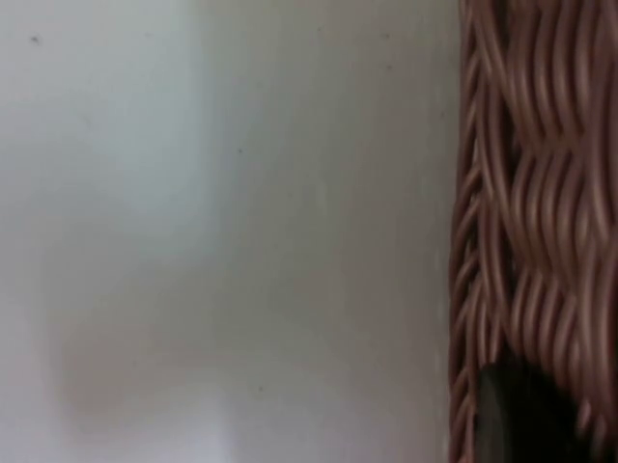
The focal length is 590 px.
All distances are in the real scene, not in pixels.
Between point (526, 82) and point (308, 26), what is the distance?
5.1 cm

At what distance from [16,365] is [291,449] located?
62mm

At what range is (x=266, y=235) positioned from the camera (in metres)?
0.129

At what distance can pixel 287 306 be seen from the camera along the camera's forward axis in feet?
0.436

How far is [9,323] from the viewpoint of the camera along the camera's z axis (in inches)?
4.14

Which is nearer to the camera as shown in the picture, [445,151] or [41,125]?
[41,125]

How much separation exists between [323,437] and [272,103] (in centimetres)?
7.8

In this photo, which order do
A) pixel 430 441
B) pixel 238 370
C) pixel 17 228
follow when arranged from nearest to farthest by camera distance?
pixel 17 228 < pixel 238 370 < pixel 430 441

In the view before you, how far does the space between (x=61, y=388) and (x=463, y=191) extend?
8.9 cm

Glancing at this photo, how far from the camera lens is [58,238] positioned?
0.108m

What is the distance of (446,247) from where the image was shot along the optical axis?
0.460 ft

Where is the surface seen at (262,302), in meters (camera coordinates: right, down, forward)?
(-0.011, 0.013, 0.130)

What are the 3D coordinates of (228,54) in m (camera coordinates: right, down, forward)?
(-0.017, -0.039, 0.122)

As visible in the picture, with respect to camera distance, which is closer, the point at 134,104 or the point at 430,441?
the point at 134,104

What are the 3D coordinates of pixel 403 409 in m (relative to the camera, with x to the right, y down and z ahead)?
(0.023, 0.042, 0.149)

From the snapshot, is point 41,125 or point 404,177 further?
point 404,177

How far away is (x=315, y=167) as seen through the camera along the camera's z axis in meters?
0.134

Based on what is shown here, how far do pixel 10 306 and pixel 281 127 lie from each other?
0.064m

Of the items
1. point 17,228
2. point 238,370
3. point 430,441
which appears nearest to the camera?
point 17,228

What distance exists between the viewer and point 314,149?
0.134 metres

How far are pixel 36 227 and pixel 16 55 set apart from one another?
3.0cm

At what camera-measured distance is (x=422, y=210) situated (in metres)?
0.141

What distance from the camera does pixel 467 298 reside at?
0.424ft
